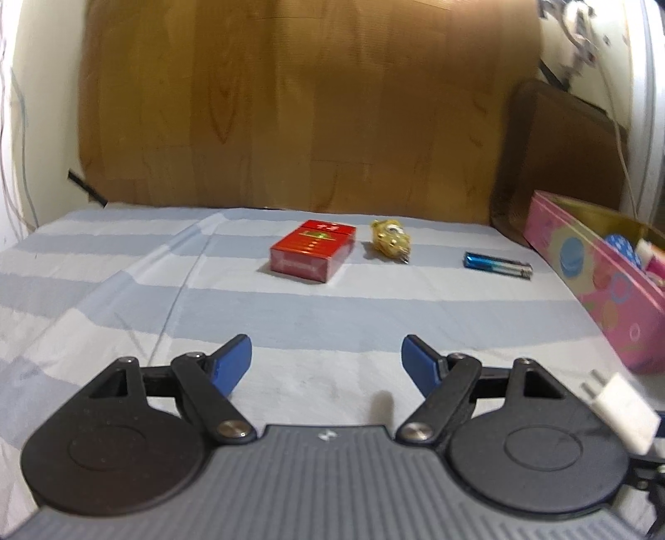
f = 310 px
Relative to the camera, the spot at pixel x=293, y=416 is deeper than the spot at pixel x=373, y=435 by 8.5 cm.
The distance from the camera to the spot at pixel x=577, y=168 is 40.4 cm.
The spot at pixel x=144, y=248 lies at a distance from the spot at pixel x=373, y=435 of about 33.1 cm.
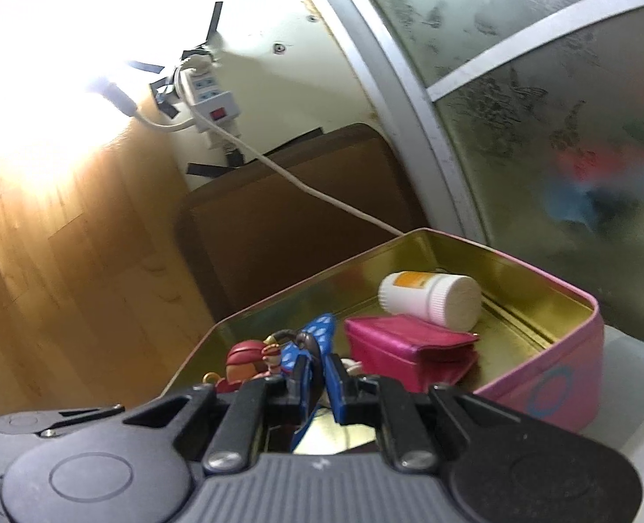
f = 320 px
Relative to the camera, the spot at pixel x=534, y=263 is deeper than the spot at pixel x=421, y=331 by 17.6 cm.
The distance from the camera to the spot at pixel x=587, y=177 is 25.4 cm.
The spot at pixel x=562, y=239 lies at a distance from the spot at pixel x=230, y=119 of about 47.1 cm.
